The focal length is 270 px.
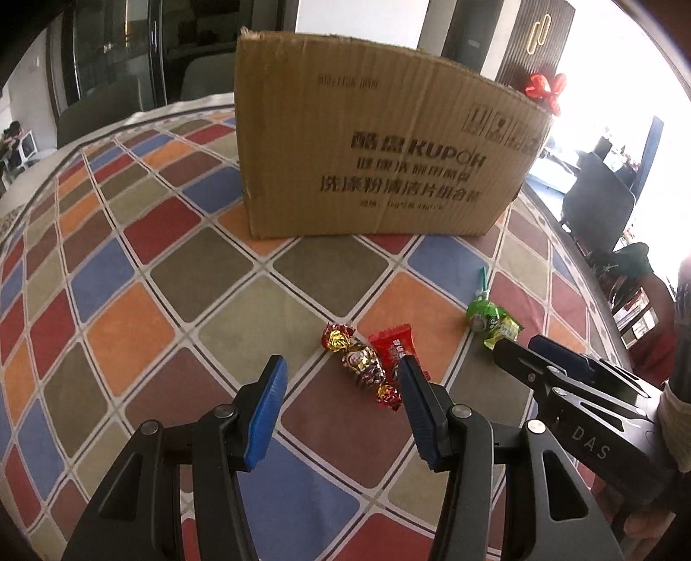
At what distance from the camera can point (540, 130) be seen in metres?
0.130

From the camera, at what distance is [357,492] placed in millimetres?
116

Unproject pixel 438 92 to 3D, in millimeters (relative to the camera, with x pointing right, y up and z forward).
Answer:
(55, 115, 112)

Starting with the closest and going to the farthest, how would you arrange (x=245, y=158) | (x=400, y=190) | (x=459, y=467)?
(x=459, y=467) → (x=245, y=158) → (x=400, y=190)

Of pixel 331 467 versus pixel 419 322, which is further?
pixel 419 322

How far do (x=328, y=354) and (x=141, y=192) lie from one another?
0.276 m

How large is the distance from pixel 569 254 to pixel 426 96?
1.080 ft

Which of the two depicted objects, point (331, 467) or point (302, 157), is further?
point (302, 157)

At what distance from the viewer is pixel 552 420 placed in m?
0.073

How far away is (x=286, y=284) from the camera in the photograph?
183 millimetres

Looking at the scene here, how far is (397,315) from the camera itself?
0.597 ft

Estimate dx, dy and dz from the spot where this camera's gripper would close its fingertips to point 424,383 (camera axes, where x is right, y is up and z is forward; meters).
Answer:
(0.031, 0.001, -0.038)

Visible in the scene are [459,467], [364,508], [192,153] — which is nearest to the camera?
[459,467]

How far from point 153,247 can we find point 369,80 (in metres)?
0.206

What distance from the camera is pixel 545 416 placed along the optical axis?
78 mm

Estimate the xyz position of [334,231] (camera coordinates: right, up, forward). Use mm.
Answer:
(-6, 49, 207)

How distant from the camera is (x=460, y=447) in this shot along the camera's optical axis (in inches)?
2.45

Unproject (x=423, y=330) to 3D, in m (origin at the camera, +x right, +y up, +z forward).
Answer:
(0.056, -0.026, 0.178)

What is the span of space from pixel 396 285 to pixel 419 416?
0.124m

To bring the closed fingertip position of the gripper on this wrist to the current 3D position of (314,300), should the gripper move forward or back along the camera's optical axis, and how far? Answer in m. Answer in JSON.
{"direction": "forward", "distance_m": 0.049}

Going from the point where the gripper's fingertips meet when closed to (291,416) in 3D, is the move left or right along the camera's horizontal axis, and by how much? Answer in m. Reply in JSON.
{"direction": "left", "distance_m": 0.028}

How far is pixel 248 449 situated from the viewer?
6.4 centimetres

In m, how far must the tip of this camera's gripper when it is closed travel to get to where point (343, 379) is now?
0.027

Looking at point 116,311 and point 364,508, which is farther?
point 116,311

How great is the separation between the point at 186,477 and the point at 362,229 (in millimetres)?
216

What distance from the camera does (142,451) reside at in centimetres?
5.1

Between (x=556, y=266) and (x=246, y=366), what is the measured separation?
0.351 metres
